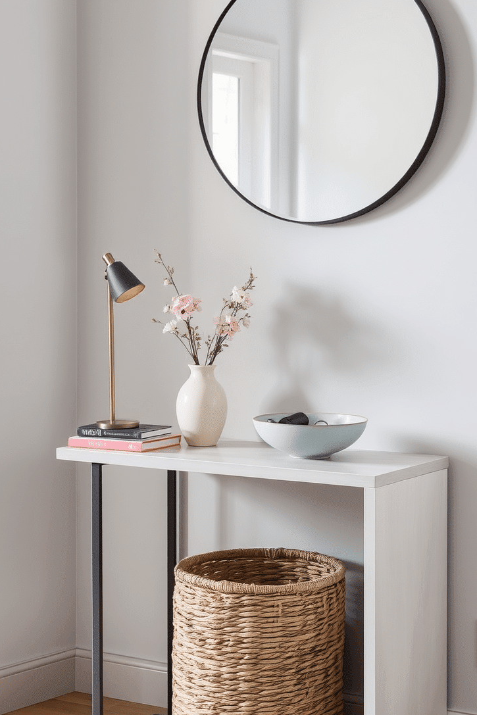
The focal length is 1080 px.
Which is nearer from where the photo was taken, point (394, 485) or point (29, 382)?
point (394, 485)

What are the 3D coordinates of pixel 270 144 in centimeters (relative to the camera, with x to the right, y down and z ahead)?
(8, -52, 263)

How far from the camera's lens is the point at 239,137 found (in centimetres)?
267

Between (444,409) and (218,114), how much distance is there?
93cm

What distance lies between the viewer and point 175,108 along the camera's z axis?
2808 mm

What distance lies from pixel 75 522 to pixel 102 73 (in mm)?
1242

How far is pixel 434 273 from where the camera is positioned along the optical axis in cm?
244

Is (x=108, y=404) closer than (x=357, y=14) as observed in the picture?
No

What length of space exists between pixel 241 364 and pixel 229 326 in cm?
18

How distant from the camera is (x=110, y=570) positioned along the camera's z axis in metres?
2.96

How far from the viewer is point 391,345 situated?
8.22 feet

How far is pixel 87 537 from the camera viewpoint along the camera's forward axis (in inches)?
118

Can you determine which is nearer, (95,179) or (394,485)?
(394,485)

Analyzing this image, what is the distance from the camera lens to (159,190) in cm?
284

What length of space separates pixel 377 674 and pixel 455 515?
0.45m

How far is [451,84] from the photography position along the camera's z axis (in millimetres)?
2398

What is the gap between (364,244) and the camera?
2534 mm

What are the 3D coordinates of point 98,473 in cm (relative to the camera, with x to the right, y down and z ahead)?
(-32, 26, 245)

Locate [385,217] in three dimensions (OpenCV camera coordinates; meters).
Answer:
(0.34, -0.32, 2.50)

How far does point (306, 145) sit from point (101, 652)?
50.0 inches

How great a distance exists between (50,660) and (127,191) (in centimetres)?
129
